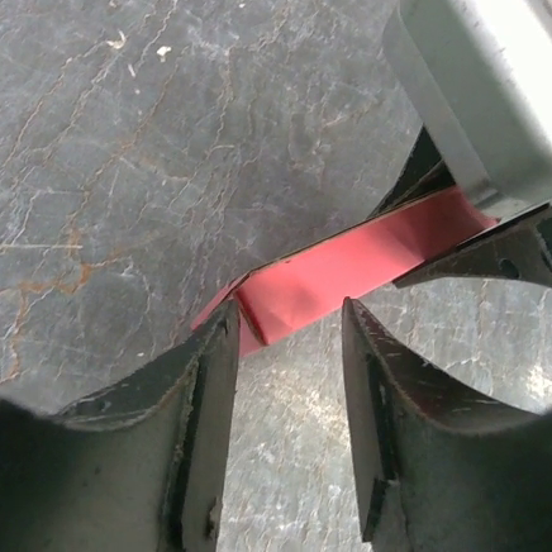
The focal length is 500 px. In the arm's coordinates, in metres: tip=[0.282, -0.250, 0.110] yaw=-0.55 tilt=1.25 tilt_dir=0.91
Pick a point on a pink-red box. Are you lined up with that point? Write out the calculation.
Pink-red box: pixel (326, 280)
Going straight down, the gripper lands at: (288, 314)
Error right in the image ~ 0.020 m
Error up in the image ~ 0.018 m
Image right, in the arm's axes = (cos(yaw), sin(yaw)) = (cos(-0.55), sin(-0.55)) = (0.853, -0.523)
Image up, in the arm's axes = (-sin(yaw), cos(yaw)) = (0.523, 0.853)
Move = error right * image right + error up * image up = 0.020 * (0.853, -0.523) + 0.018 * (0.523, 0.853) = (0.026, 0.005) m
New position = tip + move = (0.282, -0.250) + (0.026, 0.005) = (0.308, -0.245) m
Length of the move = sqrt(0.026**2 + 0.005**2) = 0.026 m
Lined up (within 0.02 m)? 0.026 >= 0.02, so no
